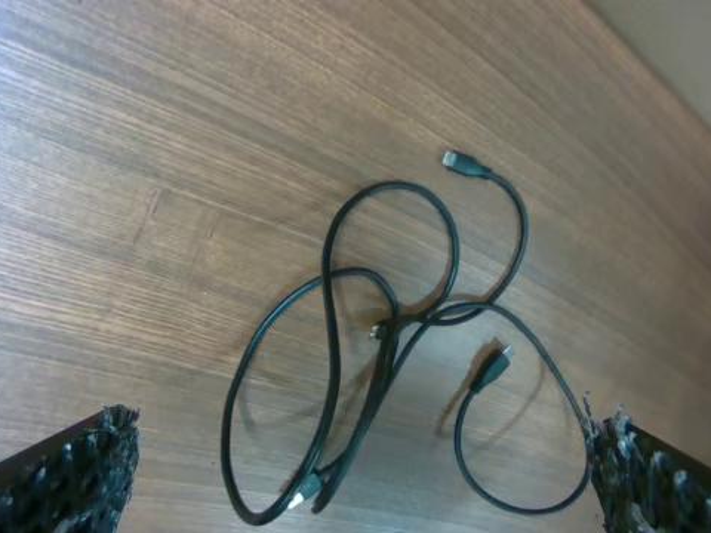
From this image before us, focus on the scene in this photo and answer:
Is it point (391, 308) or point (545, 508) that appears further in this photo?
point (545, 508)

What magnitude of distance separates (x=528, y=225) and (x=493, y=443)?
0.20m

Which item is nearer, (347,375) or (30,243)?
(30,243)

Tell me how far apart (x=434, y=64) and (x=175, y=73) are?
181 millimetres

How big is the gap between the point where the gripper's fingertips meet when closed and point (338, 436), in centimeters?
29.6

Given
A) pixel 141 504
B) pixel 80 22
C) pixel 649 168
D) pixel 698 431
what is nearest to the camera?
pixel 80 22

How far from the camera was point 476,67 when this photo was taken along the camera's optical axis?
36.7cm

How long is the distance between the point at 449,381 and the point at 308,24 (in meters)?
0.29

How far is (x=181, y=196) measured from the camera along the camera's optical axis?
0.977ft

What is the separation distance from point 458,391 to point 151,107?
319 mm

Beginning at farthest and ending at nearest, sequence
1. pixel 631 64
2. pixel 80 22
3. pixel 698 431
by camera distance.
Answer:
pixel 698 431, pixel 631 64, pixel 80 22

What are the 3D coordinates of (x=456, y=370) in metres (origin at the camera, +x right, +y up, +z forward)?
(0.088, -0.090, 0.411)

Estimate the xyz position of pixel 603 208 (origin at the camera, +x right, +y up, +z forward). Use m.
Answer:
(0.238, 0.056, 0.450)

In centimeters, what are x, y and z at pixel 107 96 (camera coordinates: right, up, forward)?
(-13.9, 9.5, 27.3)

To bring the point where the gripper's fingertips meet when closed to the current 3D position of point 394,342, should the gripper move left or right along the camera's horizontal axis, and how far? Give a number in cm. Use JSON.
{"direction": "right", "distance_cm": 2.9}

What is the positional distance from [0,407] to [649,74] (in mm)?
576

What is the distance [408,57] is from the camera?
0.34 metres

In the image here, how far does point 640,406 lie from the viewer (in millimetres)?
531

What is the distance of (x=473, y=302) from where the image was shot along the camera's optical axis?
405 mm

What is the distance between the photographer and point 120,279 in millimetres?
292

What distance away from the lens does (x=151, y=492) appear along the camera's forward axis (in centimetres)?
32.2

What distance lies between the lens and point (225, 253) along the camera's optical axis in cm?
31.5

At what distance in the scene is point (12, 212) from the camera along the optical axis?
265mm

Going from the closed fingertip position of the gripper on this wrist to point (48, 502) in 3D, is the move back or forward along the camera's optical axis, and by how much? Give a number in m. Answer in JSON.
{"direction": "back", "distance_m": 0.023}

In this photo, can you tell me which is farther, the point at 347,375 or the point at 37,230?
the point at 347,375

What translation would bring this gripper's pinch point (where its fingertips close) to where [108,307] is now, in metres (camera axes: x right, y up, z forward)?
(-0.150, 0.009, 0.197)

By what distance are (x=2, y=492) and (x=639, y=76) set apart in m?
0.53
